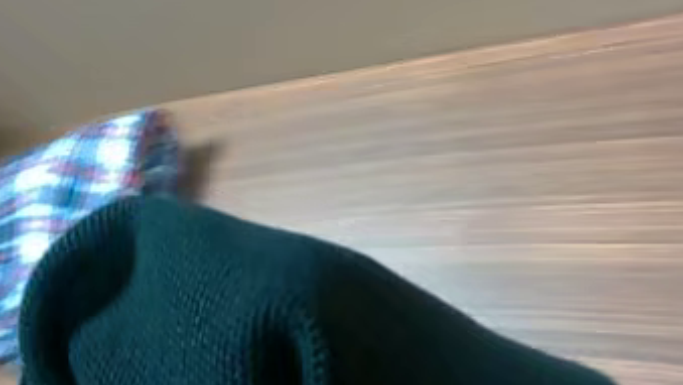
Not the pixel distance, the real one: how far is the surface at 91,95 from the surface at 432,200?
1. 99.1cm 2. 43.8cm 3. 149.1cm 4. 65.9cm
2
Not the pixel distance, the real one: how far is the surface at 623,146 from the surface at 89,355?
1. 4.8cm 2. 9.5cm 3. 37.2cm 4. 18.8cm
3
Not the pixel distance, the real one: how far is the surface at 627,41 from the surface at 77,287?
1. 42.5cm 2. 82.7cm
1
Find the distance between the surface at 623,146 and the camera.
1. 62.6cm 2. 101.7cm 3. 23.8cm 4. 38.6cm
4
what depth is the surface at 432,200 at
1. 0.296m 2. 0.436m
2
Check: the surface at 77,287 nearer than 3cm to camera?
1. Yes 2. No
2
